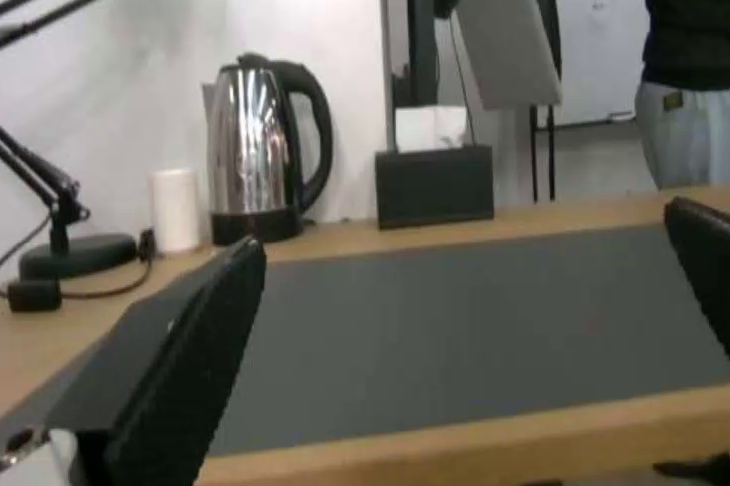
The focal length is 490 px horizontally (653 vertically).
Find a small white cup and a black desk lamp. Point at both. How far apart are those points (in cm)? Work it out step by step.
Small white cup: pixel (175, 209), depth ≈ 71.1 cm
Black desk lamp: pixel (11, 153), depth ≈ 66.3 cm
Gap across the image ≈ 21.1 cm
Depth gap = 71.1 − 66.3 = 4.8 cm
Total distance = √(gap across the image² + depth gap²) = √(21.1² + 4.8²) = 21.6 cm
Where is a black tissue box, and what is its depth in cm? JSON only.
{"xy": [434, 184], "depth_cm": 80.4}
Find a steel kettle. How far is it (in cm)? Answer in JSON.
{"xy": [261, 148], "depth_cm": 75.7}
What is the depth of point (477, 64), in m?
2.12
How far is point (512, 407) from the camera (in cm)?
28.9
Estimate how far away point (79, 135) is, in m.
0.88
